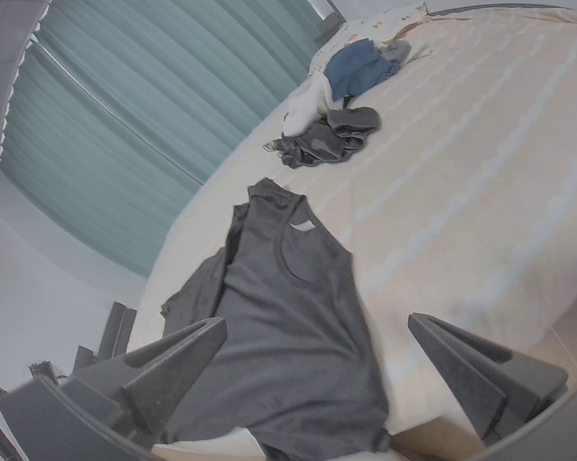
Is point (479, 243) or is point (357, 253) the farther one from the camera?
point (357, 253)
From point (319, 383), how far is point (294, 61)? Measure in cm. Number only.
183.9
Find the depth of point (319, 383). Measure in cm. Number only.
15.7
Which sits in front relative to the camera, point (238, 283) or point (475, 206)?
point (475, 206)
